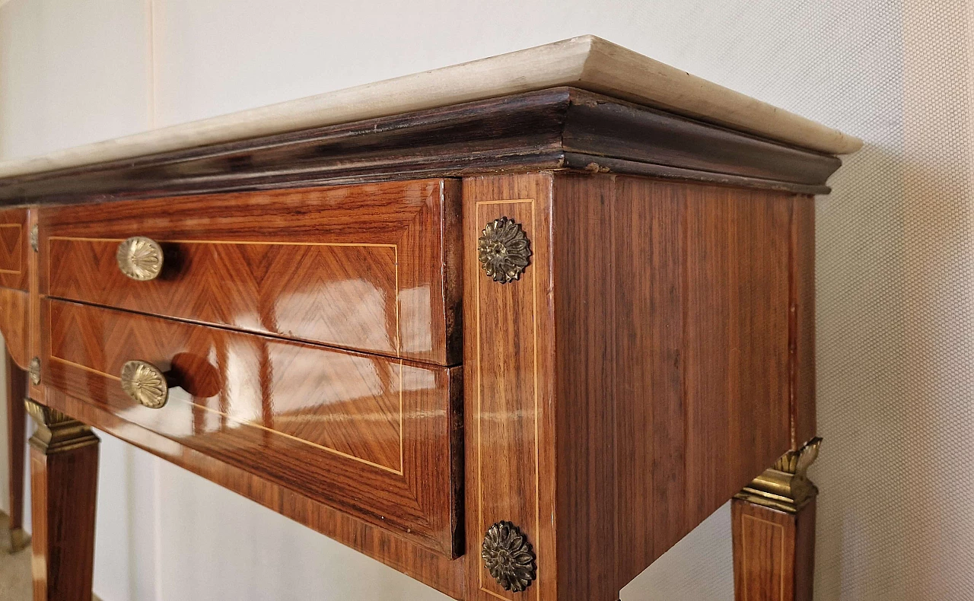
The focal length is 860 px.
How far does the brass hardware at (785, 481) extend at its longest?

About 3.0 in.

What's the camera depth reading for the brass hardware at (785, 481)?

About 28.0 in.

